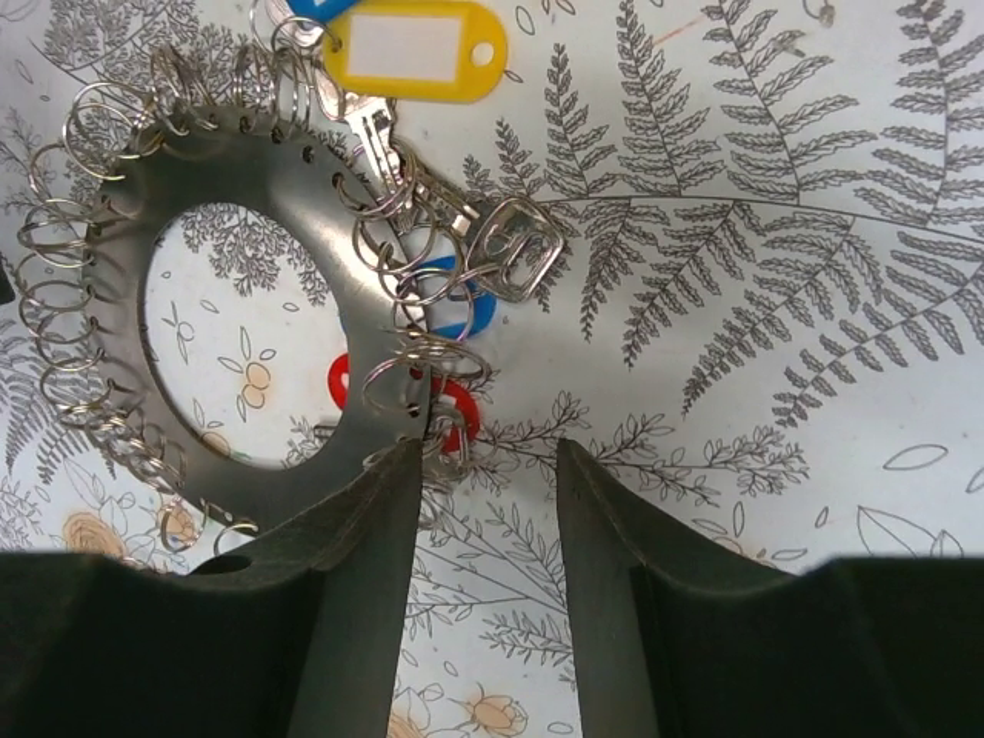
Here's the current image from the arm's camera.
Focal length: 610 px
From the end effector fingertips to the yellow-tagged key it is 9.8 cm.
